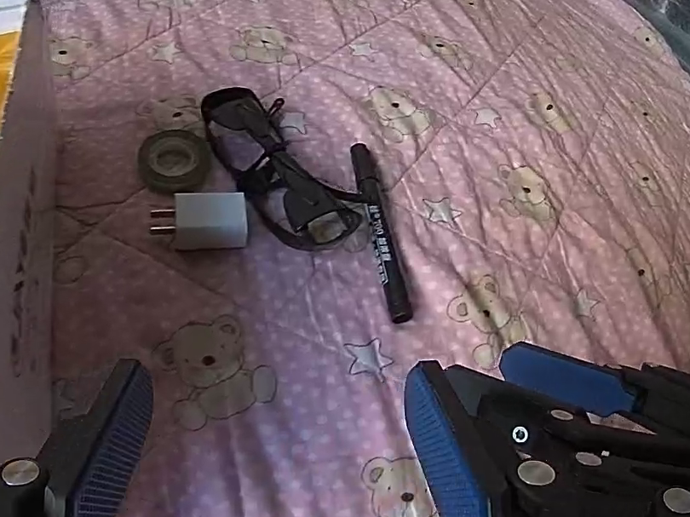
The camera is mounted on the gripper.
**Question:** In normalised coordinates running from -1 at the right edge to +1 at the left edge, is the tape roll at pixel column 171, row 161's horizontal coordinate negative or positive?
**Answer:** positive

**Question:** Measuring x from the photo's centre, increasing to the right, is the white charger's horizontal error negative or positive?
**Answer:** negative

